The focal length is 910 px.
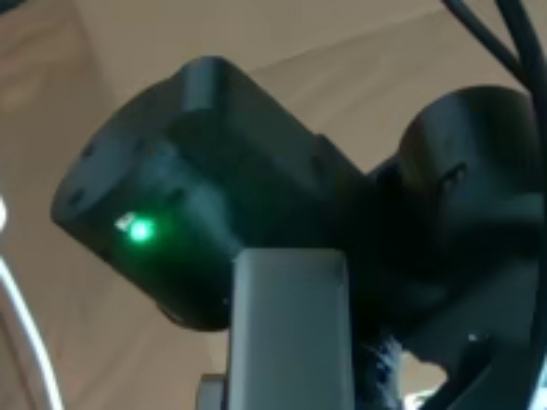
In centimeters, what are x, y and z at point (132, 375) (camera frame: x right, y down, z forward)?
(-12.5, 15.2, 81.5)

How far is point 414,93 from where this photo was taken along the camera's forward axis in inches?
36.95

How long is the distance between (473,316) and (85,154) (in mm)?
129

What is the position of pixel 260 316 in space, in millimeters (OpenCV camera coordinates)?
(-1, 11, 92)

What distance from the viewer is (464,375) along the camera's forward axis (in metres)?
0.26

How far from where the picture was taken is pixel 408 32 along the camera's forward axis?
921mm

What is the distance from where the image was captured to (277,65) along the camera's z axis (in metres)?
0.95

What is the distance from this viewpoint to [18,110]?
74.7 cm

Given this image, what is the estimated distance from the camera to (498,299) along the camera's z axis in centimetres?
25.2

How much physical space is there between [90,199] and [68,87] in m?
0.63

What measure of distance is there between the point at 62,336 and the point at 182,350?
28.7cm

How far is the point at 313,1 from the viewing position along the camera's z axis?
3.012 feet

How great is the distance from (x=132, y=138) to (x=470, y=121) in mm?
106

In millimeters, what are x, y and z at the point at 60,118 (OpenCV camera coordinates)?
(-193, -79, 831)

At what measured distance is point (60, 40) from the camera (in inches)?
35.00

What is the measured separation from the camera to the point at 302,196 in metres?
0.27

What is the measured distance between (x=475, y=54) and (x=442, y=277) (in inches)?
27.48
